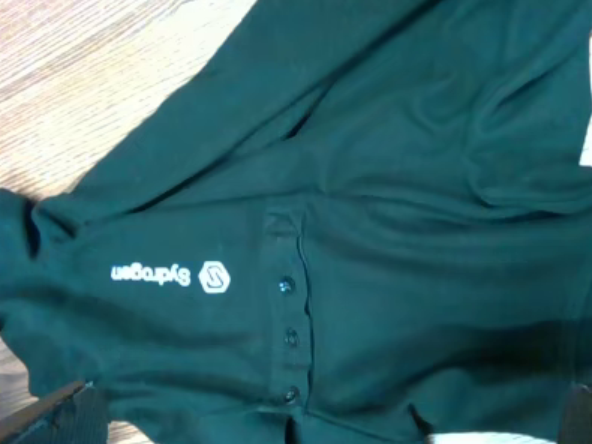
[request] How far must the fingertips go to be at the dark fabric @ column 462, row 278? Round it.
[reply] About 0.21 m
